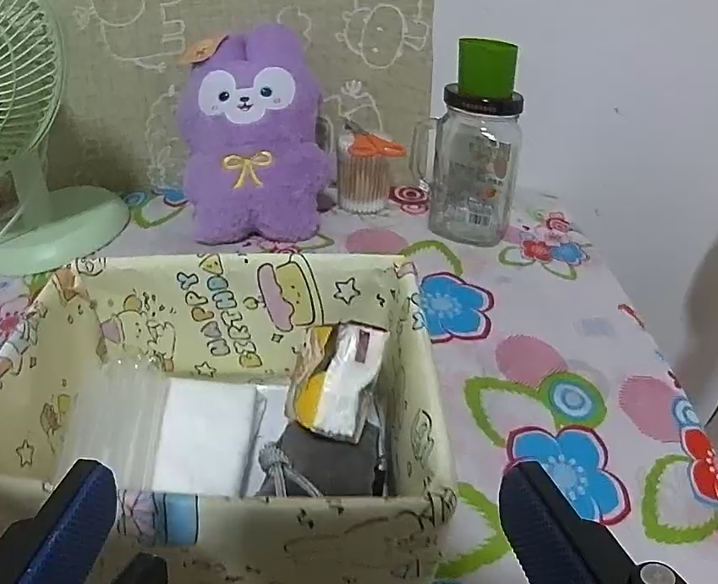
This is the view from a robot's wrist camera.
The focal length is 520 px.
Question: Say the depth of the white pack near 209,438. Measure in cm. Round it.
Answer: Roughly 25 centimeters from the viewpoint.

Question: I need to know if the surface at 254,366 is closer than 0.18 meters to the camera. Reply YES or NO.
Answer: NO

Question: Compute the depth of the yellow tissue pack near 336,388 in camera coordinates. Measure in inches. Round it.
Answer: I'd estimate 8 inches.

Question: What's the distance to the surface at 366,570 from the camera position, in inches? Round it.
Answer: Maybe 7 inches.

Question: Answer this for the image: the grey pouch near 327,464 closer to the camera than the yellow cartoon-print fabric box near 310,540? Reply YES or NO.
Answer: NO

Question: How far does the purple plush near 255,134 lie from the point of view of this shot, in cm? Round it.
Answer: It's about 44 centimeters away.

